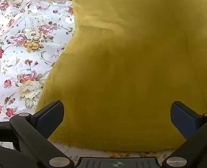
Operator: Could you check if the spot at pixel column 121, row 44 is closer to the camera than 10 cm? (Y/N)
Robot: N
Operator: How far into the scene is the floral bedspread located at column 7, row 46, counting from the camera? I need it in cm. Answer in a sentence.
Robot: The depth of the floral bedspread located at column 7, row 46 is 26.4 cm.
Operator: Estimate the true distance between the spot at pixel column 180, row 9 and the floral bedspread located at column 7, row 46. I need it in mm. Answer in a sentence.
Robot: The distance from the spot at pixel column 180, row 9 to the floral bedspread located at column 7, row 46 is 338 mm.
